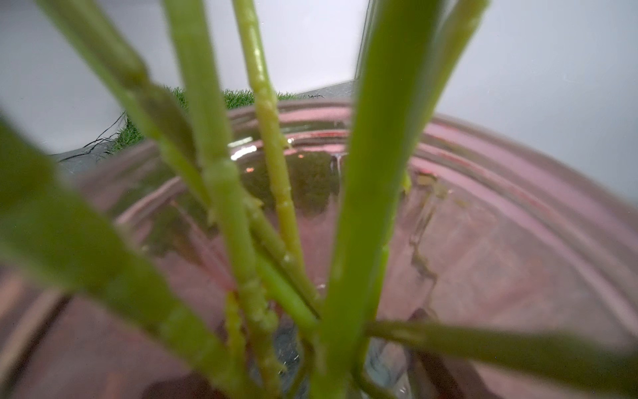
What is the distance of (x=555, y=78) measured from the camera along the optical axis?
43.2cm

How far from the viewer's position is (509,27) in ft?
1.50

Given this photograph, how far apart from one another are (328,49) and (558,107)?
0.52m

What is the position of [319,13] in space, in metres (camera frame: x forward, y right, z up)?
(0.543, 0.001, 0.418)

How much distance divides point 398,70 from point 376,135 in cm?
1.0

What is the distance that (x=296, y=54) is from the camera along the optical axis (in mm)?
563

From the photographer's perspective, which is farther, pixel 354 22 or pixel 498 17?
pixel 354 22

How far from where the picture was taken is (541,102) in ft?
1.50

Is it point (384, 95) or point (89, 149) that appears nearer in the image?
point (384, 95)

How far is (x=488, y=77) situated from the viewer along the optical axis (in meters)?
0.50

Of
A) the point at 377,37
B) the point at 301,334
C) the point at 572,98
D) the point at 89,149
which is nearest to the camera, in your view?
the point at 377,37

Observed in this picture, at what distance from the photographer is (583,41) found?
393mm

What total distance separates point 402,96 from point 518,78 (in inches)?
24.88

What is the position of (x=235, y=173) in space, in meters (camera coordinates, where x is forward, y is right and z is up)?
(0.053, -0.020, 0.005)

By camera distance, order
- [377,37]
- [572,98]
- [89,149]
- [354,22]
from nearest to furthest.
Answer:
[377,37]
[89,149]
[572,98]
[354,22]

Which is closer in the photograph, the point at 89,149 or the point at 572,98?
the point at 89,149

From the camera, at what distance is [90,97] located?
359mm

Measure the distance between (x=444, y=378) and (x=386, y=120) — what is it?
0.205 feet

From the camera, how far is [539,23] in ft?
1.40

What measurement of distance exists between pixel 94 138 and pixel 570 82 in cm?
86.3

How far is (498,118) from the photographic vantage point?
515mm

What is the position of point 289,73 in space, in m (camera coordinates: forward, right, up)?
(0.580, -0.076, 0.299)
